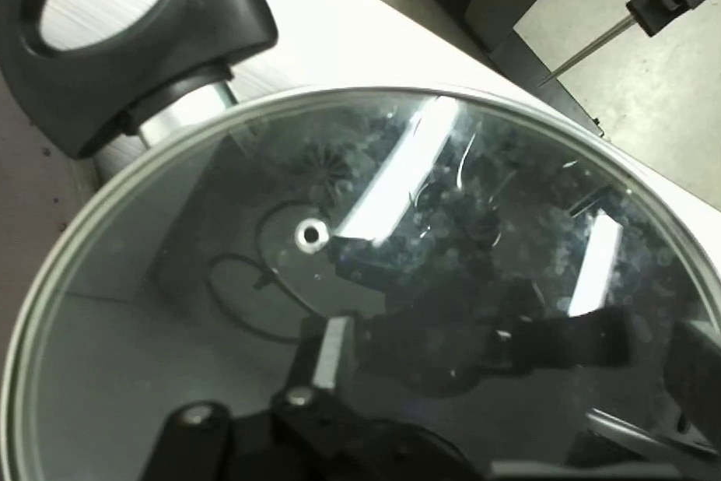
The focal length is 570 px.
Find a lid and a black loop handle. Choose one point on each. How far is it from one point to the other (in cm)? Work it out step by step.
Lid: pixel (426, 212), depth ~ 19.2 cm
Black loop handle: pixel (91, 89), depth ~ 17.9 cm
Offset across the image ~ 11.2 cm
Depth offset = 19.2 - 17.9 = 1.3 cm
Straight-line distance = sqrt(offset across the image**2 + depth offset**2) = sqrt(11.2**2 + 1.3**2) = 11.3 cm
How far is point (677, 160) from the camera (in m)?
1.151
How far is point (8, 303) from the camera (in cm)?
29.3
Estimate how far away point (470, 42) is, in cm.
112.6
